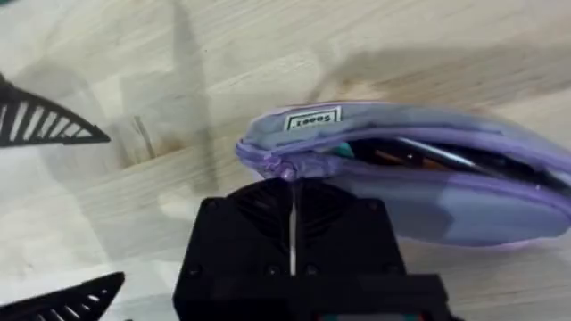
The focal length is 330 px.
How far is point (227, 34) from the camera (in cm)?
28.5
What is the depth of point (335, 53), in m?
0.261
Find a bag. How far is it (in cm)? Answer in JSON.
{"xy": [314, 138], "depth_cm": 19.9}
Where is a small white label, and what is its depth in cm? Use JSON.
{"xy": [310, 119], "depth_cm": 21.7}
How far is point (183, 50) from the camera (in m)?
0.299
